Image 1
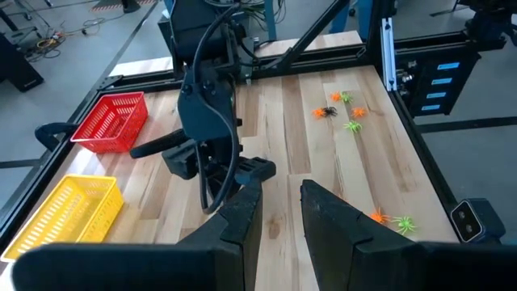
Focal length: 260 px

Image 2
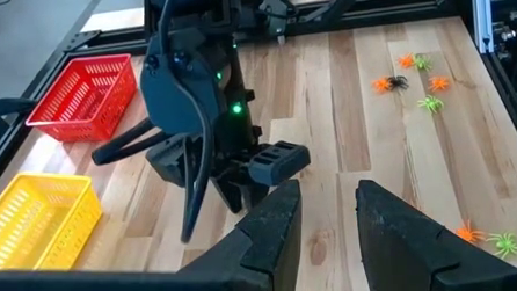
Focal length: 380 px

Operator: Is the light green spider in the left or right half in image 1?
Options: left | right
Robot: right
